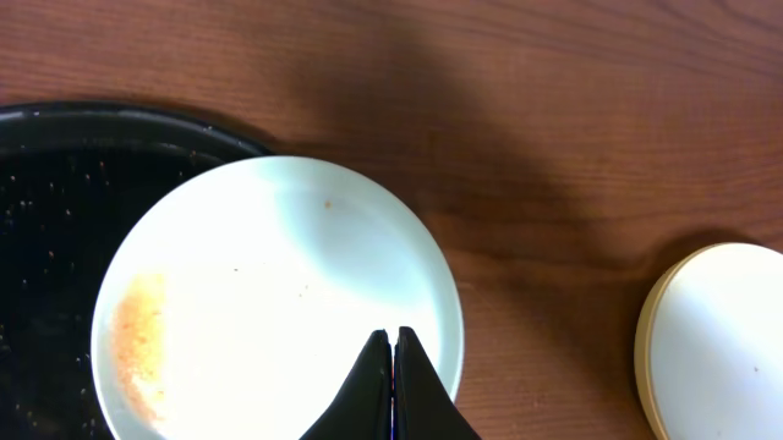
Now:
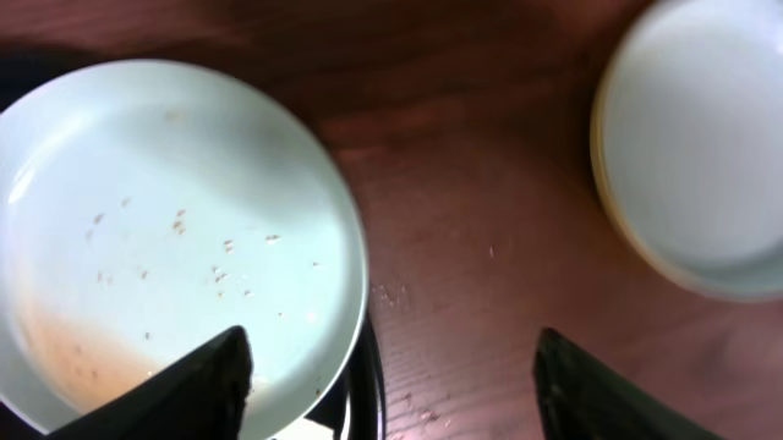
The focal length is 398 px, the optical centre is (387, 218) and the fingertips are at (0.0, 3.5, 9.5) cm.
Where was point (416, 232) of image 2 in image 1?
[482, 366]
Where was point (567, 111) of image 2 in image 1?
[622, 302]
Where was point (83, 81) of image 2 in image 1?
[281, 163]
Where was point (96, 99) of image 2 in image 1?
[282, 177]
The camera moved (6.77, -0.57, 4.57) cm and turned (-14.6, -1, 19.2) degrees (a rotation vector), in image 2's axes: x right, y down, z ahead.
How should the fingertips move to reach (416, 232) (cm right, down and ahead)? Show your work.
Same point in image 1: (482, 366)
Lens distortion: small
With the camera's turn undone = (482, 366) rotated by (14.6, 1, -19.2) degrees = (510, 223)
Shift in x = 510 − 416 = 94 px
Pixels from centre = 510 − 387 = 123 px
Depth = (focal length × move right − pixels from centre × move ahead) ÷ shift = (398 × 6.77 − 123 × 4.57) ÷ 94 = (2694.46 − 562.11) ÷ 94 = 2132.35 ÷ 94 = 22.7 cm
Right of the camera = (x − centre x) × depth ÷ focal length = (416 − 387) × 22.7 ÷ 398 = 1.7 cm
Down from the camera = (y − centre y) × depth ÷ focal length = (232 − 218) × 22.7 ÷ 398 = 0.8 cm
Offset = (right, down, depth) − fingertips = (1.7, 0.8, 22.7) − (0.0, 3.5, 9.5) = (1.7, -2.7, 13.2) cm
Would the fingertips close on that exact spot? no
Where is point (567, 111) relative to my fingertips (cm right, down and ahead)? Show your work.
Same point in image 1: (622, 302)
Lens distortion: small
With the camera's turn undone = (622, 302) rotated by (14.6, 1, -19.2) degrees = (630, 118)
Shift in x = 630 − 567 = 63 px
Pixels from centre = 630 − 387 = 243 px
Depth = (focal length × move right − pixels from centre × move ahead) ÷ shift = (398 × 6.77 − 243 × 4.57) ÷ 63 = (2694.46 − 1110.51) ÷ 63 = 1583.95 ÷ 63 = 25.1 cm
Right of the camera = (x − centre x) × depth ÷ focal length = (567 − 387) × 25.1 ÷ 398 = 11.4 cm
Down from the camera = (y − centre y) × depth ÷ focal length = (111 − 218) × 25.1 ÷ 398 = -6.7 cm
Offset = (right, down, depth) − fingertips = (11.4, -6.7, 25.1) − (0.0, 3.5, 9.5) = (11.4, -10.2, 15.6) cm
Would the fingertips close on that exact spot? no
